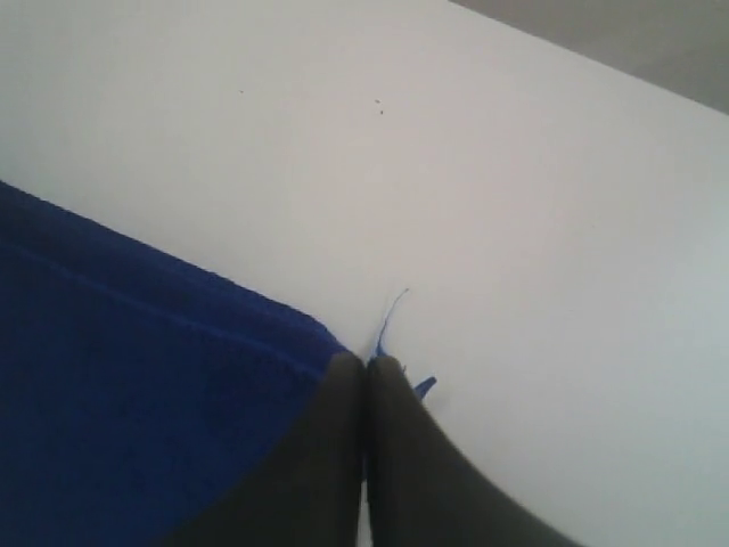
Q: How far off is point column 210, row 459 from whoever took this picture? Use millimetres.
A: Point column 210, row 459 sits about 174 mm away.
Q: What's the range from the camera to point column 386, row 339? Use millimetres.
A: 207 mm, roughly.
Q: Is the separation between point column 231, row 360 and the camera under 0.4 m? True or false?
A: True.
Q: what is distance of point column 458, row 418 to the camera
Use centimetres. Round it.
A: Estimated at 20 cm.
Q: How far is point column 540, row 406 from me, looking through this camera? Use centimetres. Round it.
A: Estimated at 21 cm.
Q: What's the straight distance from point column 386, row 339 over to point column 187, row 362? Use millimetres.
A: It comes to 70 mm.
